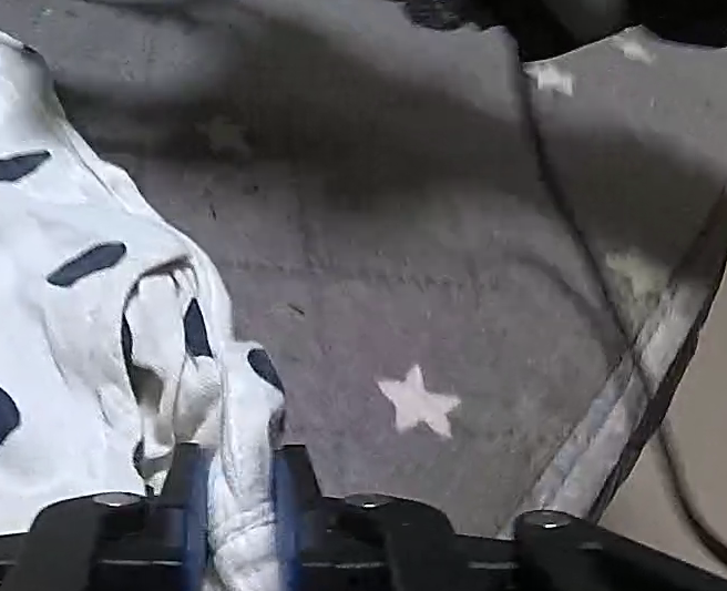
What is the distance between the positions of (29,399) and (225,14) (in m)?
0.192

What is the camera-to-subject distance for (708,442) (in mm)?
1070

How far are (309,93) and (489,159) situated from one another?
0.206 feet

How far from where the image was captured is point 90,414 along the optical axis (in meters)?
0.159

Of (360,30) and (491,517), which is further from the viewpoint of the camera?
(360,30)

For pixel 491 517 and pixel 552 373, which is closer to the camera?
pixel 491 517

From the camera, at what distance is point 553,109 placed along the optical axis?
29.8 cm

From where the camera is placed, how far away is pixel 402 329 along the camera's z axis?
0.666 ft

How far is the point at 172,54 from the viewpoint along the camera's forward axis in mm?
272

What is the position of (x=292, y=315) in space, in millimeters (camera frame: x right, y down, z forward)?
(-17, 5, 198)

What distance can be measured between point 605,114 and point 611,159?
1.26 inches

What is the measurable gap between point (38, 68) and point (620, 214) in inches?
7.63

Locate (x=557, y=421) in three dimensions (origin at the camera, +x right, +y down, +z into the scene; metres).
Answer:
(0.047, 0.030, 0.193)

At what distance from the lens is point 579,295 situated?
22.7cm

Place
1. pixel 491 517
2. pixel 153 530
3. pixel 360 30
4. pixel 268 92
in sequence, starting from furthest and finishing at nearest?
1. pixel 360 30
2. pixel 268 92
3. pixel 491 517
4. pixel 153 530

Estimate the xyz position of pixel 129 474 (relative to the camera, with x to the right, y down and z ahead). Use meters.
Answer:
(-0.043, 0.034, 0.149)

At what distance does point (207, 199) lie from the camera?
222 mm

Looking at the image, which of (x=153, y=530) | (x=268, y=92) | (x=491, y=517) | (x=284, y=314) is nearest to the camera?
(x=153, y=530)

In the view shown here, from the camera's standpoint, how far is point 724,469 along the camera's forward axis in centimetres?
104.5

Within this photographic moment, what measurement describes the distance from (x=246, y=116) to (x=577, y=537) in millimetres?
189

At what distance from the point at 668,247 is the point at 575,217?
0.110 feet

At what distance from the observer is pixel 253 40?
0.947ft

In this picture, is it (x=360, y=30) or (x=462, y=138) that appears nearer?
(x=462, y=138)
